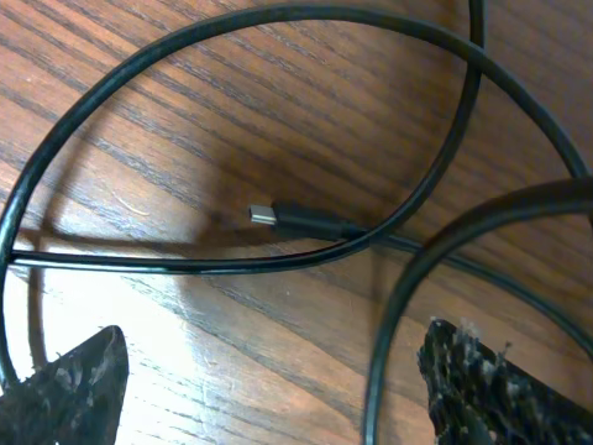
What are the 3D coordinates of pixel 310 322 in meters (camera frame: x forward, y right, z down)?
(0.133, 0.004, 0.033)

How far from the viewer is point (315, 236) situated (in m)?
0.127

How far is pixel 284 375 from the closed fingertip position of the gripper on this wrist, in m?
0.043

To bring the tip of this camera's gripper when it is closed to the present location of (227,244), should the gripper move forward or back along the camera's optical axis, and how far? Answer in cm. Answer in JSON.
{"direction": "forward", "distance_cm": 3.1}

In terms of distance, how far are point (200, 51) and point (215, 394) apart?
4.29 inches

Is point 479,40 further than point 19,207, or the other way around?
point 479,40

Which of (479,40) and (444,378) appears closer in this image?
(444,378)

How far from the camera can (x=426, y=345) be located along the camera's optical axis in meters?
0.101

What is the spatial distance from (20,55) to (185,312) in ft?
0.296

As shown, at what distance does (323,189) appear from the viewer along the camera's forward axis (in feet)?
0.420

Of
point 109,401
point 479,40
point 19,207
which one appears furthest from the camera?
point 479,40

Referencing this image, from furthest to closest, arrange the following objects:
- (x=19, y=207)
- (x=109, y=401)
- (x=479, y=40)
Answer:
(x=479, y=40) → (x=19, y=207) → (x=109, y=401)

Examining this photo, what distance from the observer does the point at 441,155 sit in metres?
0.131

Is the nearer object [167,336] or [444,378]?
[444,378]

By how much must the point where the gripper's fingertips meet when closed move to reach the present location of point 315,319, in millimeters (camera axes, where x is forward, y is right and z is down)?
(39, 13, -2)

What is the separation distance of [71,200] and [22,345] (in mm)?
49

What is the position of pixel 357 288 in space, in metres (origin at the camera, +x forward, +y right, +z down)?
(0.134, 0.020, 0.022)

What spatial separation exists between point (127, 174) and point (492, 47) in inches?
4.76

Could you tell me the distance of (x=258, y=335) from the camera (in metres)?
0.131

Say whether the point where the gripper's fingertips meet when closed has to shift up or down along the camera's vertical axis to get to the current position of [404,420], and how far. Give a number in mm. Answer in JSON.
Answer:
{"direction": "down", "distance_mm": 35}

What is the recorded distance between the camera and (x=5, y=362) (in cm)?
11.2

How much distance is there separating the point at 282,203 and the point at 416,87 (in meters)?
0.056

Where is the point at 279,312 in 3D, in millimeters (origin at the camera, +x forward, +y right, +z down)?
(131, -6, 29)

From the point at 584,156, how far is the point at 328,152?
88 mm

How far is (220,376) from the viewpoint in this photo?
130 millimetres

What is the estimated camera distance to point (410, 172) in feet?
0.433

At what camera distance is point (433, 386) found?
0.317 feet
